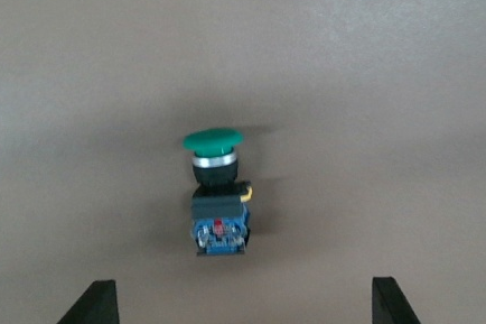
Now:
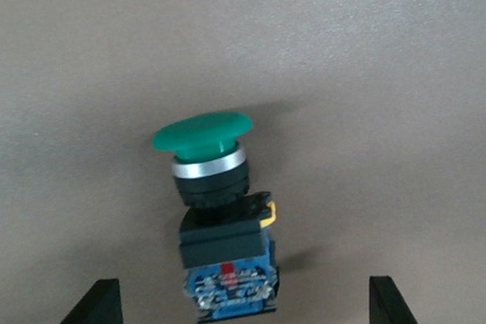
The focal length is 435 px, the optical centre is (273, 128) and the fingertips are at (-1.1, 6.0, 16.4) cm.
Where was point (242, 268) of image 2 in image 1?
[226, 224]
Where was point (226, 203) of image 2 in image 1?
[222, 184]
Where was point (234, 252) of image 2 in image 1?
[223, 214]
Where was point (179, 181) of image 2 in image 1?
[195, 167]
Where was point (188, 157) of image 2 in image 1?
[202, 154]
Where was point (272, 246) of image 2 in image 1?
[247, 212]
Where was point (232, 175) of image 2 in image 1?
[227, 168]
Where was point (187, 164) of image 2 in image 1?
[201, 158]
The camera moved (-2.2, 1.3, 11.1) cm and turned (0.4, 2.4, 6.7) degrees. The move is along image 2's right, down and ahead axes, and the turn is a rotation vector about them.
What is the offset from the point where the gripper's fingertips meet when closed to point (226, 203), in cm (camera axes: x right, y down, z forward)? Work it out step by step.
In image 1: (222, 184)
Lens distortion: small
Corrected for the turn = (222, 184) rotated by (-0.4, -2.4, -6.7) degrees = (211, 194)
Parallax in x = 211 - 226 = -15 px
Pixels from centre = 211 - 273 = -62 px
Depth = (focal length · move right - pixels from centre · move ahead) / parallax = (435 · (-2.2) - (-62) · 11.1) / (-15) = (-957 - (-688.2)) / (-15) = -268.8 / (-15) = 17.9 cm
Right of the camera = (x - centre x) · depth / focal length = (226 - 273) · 17.9 / 435 = -1.9 cm
Down from the camera = (y - centre y) · depth / focal length = (203 - 128) · 17.9 / 435 = 3.1 cm
Offset = (right, down, depth) - fingertips = (-1.9, 3.1, 17.9) - (-1.1, 6.0, 16.4) = (-0.8, -2.9, 1.5) cm
Would closing now pinch that exact spot? no
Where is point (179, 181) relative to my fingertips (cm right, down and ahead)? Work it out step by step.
In image 1: (195, 167)
Lens distortion: small
Corrected for the turn = (195, 167) rotated by (-0.4, -2.4, -6.7) degrees = (181, 180)
Parallax in x = 181 - 179 = 2 px, too small to triangulate
Depth by eye ≈ 16.9 cm
Right of the camera = (x - centre x) · depth / focal length = (179 - 273) · 16.9 / 435 = -3.7 cm
Down from the camera = (y - centre y) · depth / focal length = (181 - 128) · 16.9 / 435 = 2.1 cm
Offset = (right, down, depth) - fingertips = (-3.7, 2.1, 16.9) - (-1.1, 6.0, 16.4) = (-2.6, -3.9, 0.5) cm
Would closing now pinch that exact spot? no
